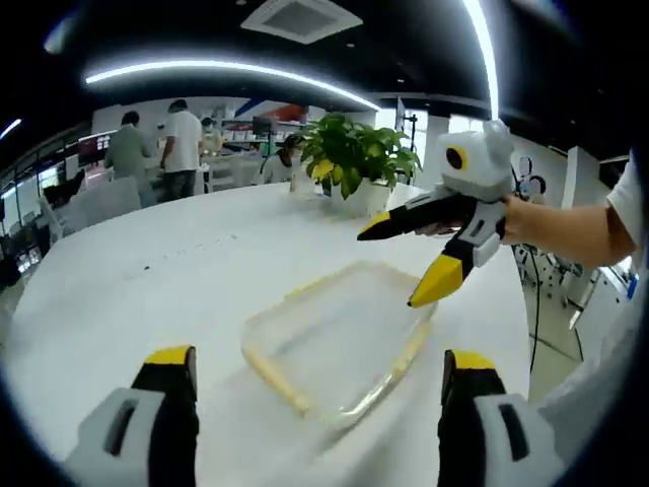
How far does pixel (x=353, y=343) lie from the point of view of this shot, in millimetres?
Around 221mm.
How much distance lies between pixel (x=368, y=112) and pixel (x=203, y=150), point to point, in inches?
Around 192.3in.
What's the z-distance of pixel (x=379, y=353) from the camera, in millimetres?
Around 209mm.
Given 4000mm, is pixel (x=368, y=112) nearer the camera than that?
No.
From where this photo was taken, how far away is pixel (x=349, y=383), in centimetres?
Around 17.5cm.
